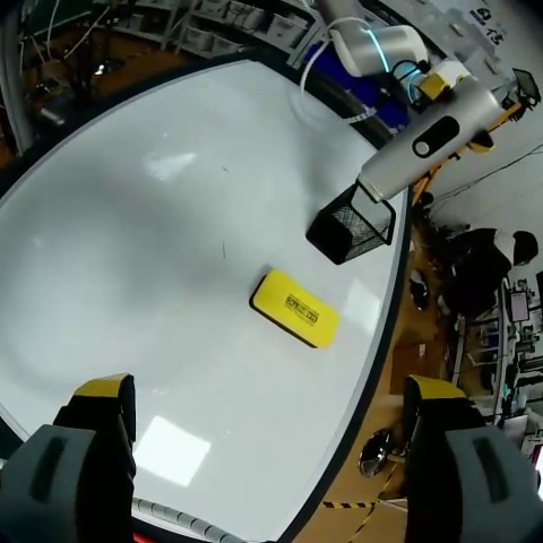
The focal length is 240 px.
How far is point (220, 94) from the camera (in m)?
0.360
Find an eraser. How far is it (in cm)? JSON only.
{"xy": [295, 309], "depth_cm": 27.0}
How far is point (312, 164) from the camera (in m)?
0.398
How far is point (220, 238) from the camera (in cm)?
28.2
